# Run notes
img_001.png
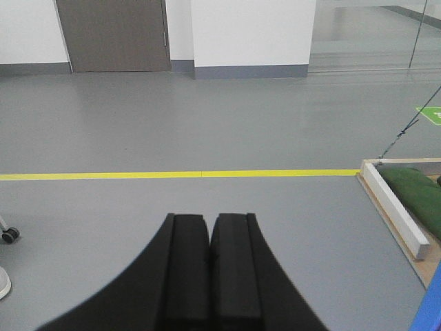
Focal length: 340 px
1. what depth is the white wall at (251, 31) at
Approximately 9.0ft.
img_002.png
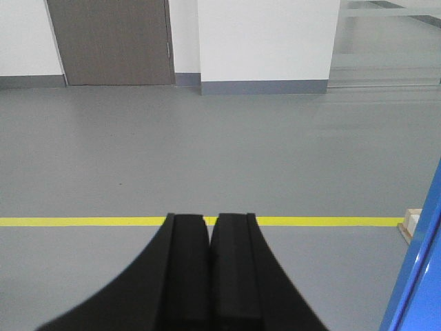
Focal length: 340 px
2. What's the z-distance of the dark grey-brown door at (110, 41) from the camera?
Somewhere near 9.0ft.
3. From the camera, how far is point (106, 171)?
Around 5.8ft.
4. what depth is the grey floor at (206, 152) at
The depth is 6.2ft.
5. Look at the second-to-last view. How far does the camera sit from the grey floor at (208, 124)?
It's roughly 7.2ft from the lens.
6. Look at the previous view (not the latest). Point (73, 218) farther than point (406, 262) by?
Point (73, 218) is farther by 0.9ft.
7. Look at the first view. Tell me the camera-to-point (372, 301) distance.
That's 3.5ft.
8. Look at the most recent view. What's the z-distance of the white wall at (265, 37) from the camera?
The depth is 7.9ft.
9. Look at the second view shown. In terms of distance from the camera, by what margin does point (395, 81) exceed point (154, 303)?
Roughly 8.4ft farther from the camera.
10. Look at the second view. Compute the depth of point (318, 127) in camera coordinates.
It's roughly 6.9ft from the lens.
